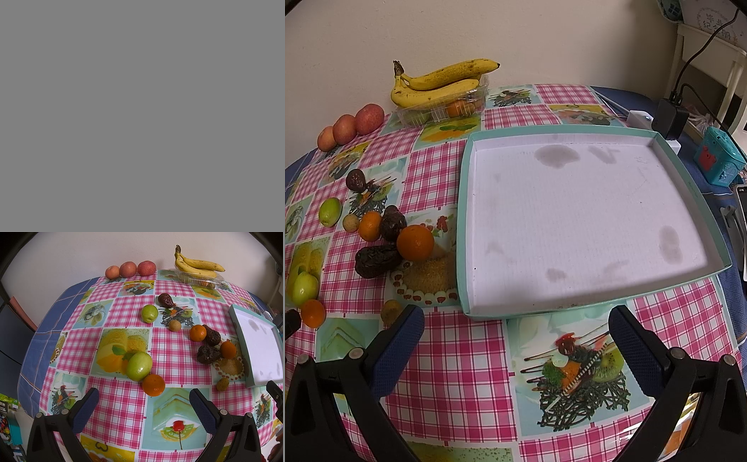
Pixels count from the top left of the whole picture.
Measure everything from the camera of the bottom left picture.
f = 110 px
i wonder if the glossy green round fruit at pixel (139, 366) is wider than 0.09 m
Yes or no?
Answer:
no
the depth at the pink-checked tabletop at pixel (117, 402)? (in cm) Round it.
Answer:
18 cm
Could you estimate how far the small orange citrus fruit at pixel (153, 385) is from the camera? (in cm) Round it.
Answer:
16 cm
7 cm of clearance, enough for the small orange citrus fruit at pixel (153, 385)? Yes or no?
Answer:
yes
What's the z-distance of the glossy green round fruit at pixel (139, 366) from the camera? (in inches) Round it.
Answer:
7 in
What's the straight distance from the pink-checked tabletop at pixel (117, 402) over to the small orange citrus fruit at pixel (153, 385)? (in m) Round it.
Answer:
0.08 m
